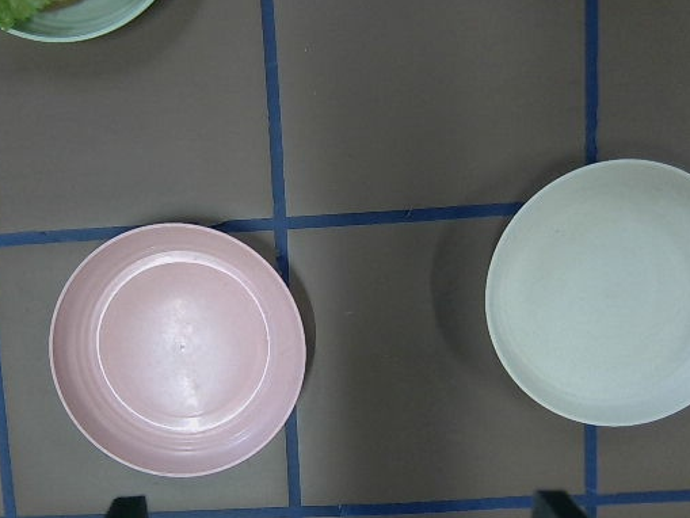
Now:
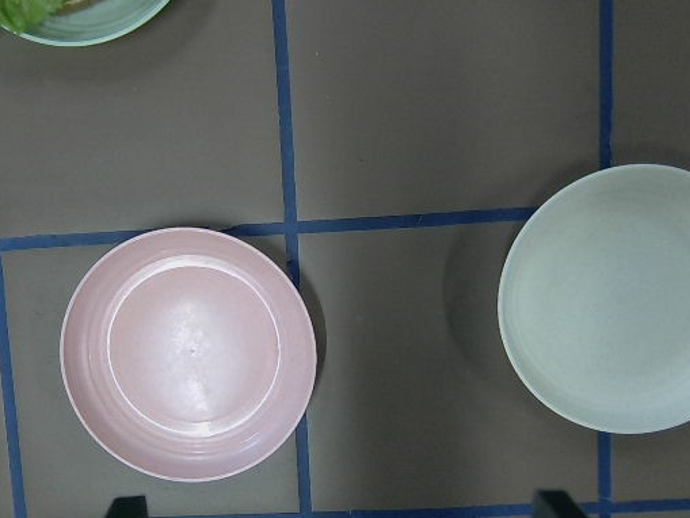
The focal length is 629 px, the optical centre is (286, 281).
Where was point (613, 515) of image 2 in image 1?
[599, 508]
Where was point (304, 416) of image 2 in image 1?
[293, 411]
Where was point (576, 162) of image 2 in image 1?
[562, 157]
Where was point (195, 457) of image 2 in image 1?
[185, 453]
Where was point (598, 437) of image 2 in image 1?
[584, 430]
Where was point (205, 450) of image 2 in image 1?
[195, 446]
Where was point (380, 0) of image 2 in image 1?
out of view
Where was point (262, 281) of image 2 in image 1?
[251, 276]
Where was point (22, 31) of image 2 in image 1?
[10, 27]
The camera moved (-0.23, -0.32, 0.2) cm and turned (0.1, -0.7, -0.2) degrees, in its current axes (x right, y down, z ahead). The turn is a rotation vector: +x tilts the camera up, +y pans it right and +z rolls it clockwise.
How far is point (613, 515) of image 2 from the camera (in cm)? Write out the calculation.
In image 1: (599, 508)
Lens distortion: small
Corrected for the turn = (599, 508) rotated by (-0.1, 0.7, 0.2) degrees = (608, 512)
Disparity in x = 608 - 613 = -5 px, too small to triangulate
Depth by eye ≈ 51.1 cm
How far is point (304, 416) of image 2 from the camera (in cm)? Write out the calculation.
In image 1: (293, 411)
Lens distortion: small
Corrected for the turn = (293, 411) rotated by (-0.1, 0.7, 0.2) degrees = (300, 412)
Disparity in x = 300 - 304 = -4 px, too small to triangulate
Depth by eye ≈ 51.5 cm
